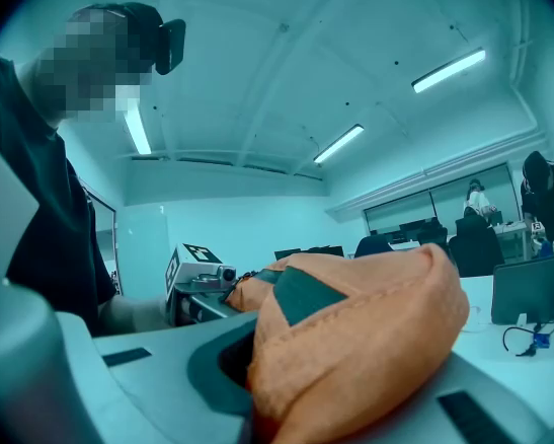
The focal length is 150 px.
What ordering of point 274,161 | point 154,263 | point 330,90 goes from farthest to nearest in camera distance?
point 274,161
point 154,263
point 330,90

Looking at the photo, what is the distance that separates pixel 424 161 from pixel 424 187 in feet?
1.831

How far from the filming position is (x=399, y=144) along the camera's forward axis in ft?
8.353

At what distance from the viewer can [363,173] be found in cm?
341.2

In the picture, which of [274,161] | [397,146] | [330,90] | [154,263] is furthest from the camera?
[274,161]

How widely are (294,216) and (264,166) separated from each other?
4.794 feet

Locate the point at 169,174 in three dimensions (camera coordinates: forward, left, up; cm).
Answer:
(275.8, 219.0, 97.4)

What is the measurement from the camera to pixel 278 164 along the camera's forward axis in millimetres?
3914

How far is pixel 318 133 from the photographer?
2.940 metres

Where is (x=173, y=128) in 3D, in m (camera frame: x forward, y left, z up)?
(2.167, 1.777, 1.611)

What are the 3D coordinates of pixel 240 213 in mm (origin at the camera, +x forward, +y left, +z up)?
(3113, 748, 178)

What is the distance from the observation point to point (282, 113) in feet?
7.699

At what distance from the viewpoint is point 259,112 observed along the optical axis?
83.71 inches

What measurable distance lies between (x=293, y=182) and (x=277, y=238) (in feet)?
5.395

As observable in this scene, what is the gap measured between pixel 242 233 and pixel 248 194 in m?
0.915

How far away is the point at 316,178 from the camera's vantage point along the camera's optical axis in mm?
4466

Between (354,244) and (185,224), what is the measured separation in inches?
159.43

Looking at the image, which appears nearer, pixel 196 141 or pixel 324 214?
pixel 196 141

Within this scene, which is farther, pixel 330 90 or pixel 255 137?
pixel 255 137

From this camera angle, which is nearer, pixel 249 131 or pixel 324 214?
pixel 249 131

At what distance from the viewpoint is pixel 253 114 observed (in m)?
2.277

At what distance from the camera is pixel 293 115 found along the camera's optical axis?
2408 mm

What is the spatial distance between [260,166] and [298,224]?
171.3cm
